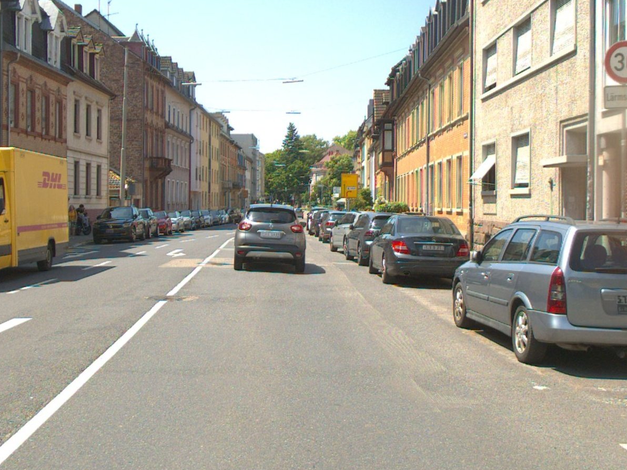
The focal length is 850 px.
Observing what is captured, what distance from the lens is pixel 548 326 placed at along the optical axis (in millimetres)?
8571

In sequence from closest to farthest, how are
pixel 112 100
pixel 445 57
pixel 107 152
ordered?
1. pixel 445 57
2. pixel 107 152
3. pixel 112 100

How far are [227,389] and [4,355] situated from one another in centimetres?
281

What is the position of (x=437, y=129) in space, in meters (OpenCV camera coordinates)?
(5.39, -4.39, 37.08)

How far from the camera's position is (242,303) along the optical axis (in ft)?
43.7

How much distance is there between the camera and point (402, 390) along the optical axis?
730 centimetres

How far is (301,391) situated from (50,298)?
26.3 feet

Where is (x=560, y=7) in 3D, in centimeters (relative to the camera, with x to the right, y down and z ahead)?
(595, -523, 2056)

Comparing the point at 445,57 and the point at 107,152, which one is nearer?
the point at 445,57

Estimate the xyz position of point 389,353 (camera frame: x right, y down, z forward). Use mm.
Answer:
(820, 1217, 9285)

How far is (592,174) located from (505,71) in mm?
7995

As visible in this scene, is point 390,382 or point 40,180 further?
point 40,180

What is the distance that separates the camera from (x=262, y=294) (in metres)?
14.7

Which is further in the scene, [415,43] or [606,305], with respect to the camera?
[415,43]

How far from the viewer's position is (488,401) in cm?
693

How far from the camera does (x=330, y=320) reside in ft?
38.0

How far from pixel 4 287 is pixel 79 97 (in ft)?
105

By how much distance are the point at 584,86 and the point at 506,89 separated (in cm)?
659

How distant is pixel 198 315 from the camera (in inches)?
466

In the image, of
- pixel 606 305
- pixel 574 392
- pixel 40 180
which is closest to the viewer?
pixel 574 392

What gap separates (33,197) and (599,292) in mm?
13880

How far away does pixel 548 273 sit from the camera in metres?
8.62

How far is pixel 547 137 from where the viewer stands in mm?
21139
